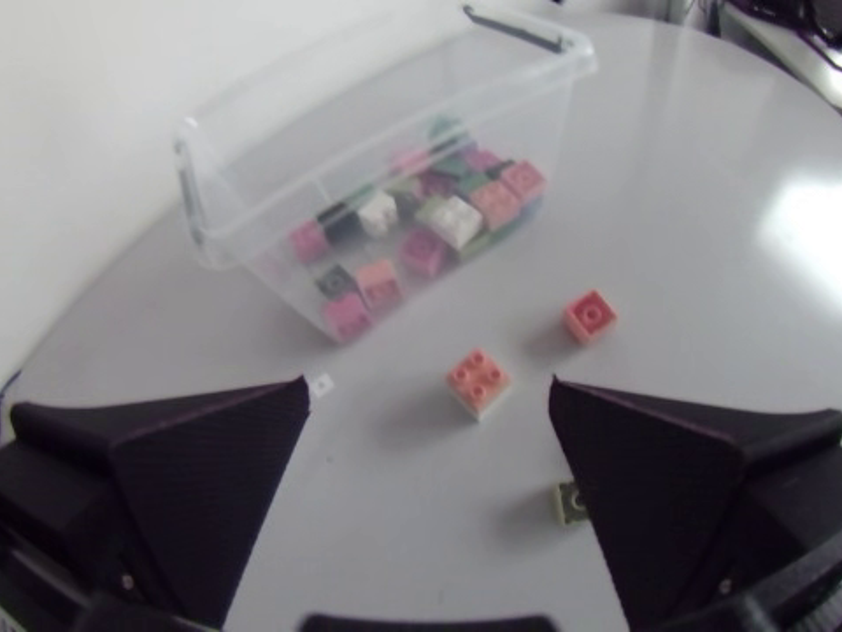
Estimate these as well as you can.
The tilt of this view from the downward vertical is 30 degrees.
